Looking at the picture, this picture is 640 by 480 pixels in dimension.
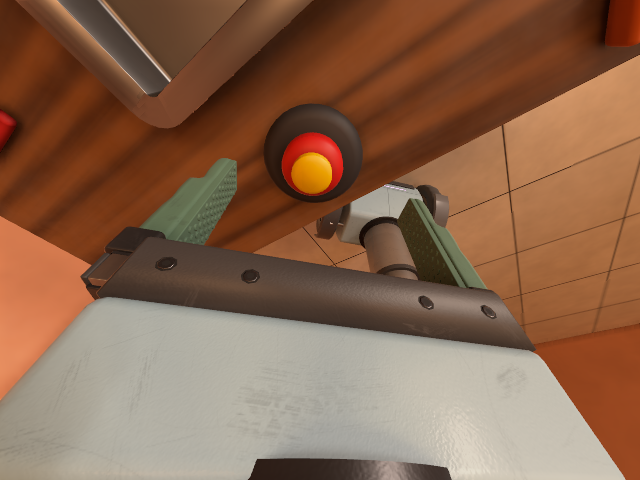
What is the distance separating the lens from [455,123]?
9.91 inches

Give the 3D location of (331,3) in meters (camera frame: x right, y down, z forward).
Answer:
(0.010, -0.200, 0.193)

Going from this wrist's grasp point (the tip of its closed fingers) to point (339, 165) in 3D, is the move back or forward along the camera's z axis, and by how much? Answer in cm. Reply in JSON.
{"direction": "forward", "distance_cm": 10.2}

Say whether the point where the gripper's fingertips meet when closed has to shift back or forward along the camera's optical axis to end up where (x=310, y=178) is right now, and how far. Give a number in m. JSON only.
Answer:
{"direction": "forward", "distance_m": 0.094}

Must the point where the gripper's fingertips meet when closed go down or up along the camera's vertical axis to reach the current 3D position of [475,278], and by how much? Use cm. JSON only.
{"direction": "down", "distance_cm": 4.8}

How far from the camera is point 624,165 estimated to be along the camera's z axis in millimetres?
1139

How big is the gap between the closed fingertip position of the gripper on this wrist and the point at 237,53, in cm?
13.4

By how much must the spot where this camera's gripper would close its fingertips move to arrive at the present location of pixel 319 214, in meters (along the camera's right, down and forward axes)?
(-0.003, -0.007, 0.184)

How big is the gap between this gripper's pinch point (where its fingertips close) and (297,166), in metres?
0.101

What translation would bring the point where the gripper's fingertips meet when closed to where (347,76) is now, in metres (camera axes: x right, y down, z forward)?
(0.025, -0.131, 0.076)

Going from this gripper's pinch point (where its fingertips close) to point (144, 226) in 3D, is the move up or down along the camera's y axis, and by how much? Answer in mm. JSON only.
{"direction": "down", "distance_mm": 26}

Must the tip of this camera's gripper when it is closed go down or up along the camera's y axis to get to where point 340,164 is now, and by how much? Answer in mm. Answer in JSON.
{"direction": "up", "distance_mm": 53}

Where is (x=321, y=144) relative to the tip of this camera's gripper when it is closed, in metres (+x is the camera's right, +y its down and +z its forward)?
(-0.001, -0.069, 0.087)

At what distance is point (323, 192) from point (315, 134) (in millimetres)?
64

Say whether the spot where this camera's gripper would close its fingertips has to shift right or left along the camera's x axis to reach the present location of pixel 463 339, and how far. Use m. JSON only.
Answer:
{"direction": "right", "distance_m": 0.035}

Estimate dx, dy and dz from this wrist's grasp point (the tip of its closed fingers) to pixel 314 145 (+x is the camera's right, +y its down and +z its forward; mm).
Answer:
(-8, -67, 87)

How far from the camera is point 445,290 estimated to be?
7.2 cm

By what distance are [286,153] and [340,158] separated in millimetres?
59

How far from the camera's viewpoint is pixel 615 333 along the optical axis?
2135mm
